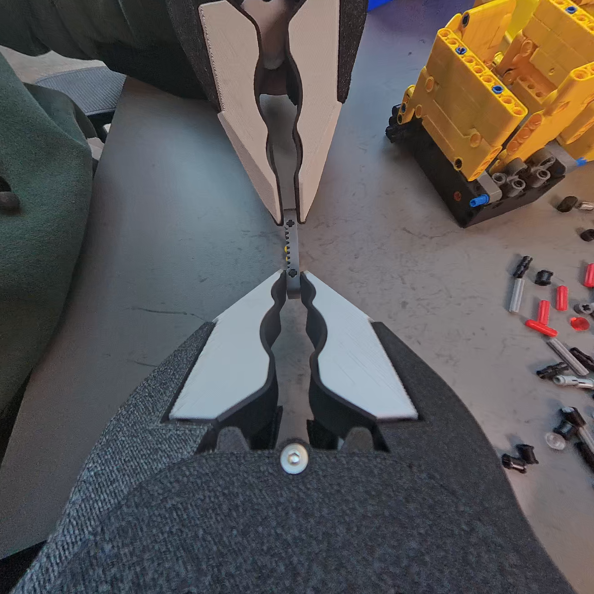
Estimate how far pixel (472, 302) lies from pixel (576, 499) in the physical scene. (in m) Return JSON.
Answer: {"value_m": 0.112}
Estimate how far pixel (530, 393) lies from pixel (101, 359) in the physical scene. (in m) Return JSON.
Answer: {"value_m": 0.275}
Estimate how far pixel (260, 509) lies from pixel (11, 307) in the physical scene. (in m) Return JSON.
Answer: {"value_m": 0.199}
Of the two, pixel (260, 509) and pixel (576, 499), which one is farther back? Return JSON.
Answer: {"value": "pixel (576, 499)"}
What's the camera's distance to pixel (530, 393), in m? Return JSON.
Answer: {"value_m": 0.146}
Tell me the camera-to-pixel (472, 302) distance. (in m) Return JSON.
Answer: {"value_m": 0.164}
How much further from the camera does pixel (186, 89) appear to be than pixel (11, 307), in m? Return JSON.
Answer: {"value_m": 0.085}
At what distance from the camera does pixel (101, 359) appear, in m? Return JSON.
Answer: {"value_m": 0.174}
